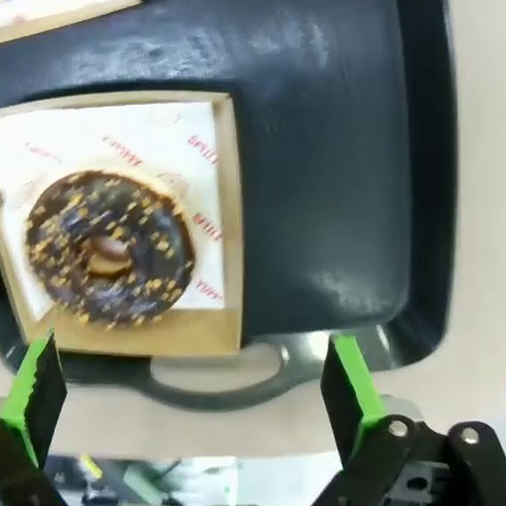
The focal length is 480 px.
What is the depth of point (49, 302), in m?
0.264
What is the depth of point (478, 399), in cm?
30.4
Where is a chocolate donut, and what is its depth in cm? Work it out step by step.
Location: (109, 246)
Endpoints: (28, 256), (192, 240)
Apparent size = sqrt((192 - 28)**2 + (256 - 240)**2) = 165 px
Actual size ~ 8.8 cm
Distance from the camera = focal length * actual size / apparent size = 480 * 8.8 / 165 = 25.6 cm
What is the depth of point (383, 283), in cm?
27.2
